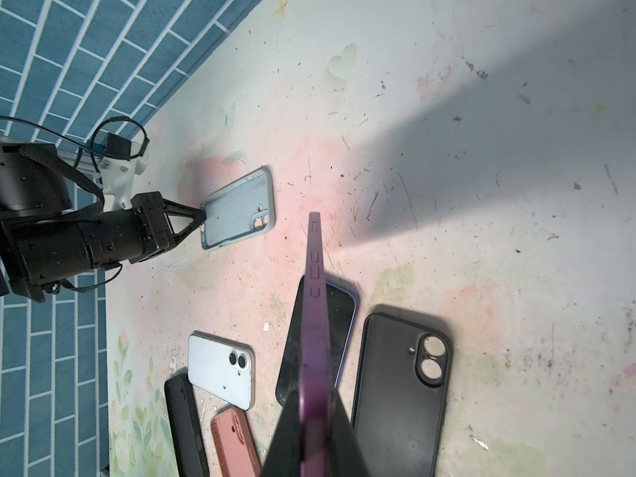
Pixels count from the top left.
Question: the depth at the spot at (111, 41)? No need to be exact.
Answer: approximately 432 millimeters

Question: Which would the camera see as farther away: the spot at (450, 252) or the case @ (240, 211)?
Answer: the case @ (240, 211)

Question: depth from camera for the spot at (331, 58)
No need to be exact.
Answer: approximately 299 millimeters

